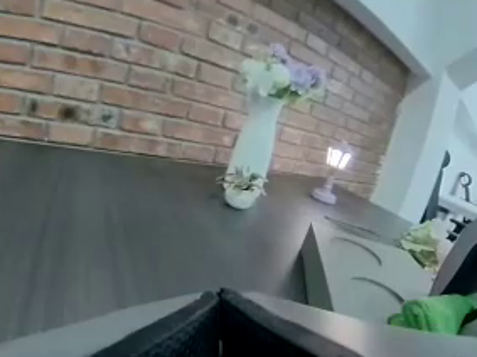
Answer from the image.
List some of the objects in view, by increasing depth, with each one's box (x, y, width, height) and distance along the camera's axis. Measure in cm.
- small potted plant: [217, 168, 49, 42]; 48.4 cm
- white flower vase: [226, 93, 59, 84]; 56.1 cm
- small lamp: [312, 143, 40, 62]; 67.4 cm

